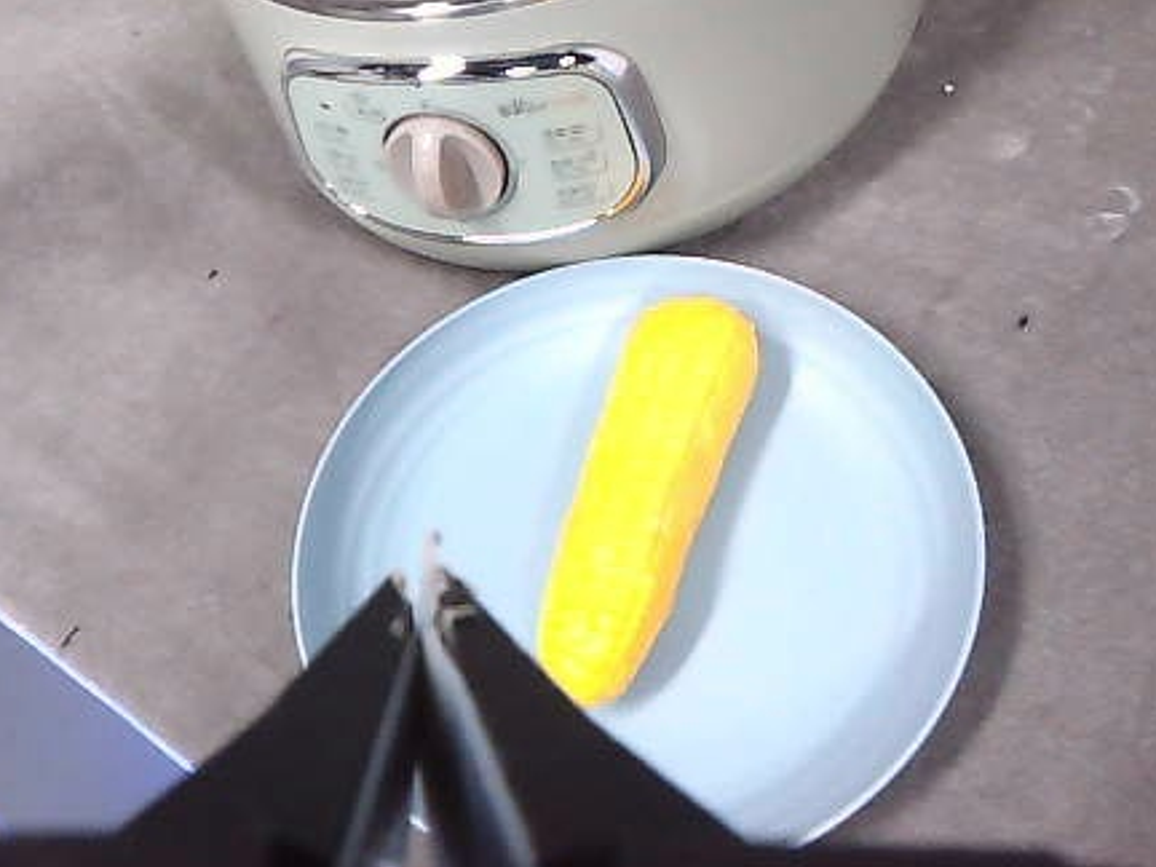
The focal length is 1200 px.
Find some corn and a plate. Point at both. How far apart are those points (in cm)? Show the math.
Corn: at (648, 493), depth ≈ 34.1 cm
Plate: at (884, 616), depth ≈ 33.3 cm
Difference in the image plane ≈ 7.1 cm
Depth difference = 34.1 − 33.3 = 0.8 cm
Straight-line distance = √(difference in the image plane² + depth difference²) = √(7.1² + 0.8²) = 7.1 cm
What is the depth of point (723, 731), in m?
0.331
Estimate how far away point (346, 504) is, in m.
0.397
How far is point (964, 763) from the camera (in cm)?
31.2
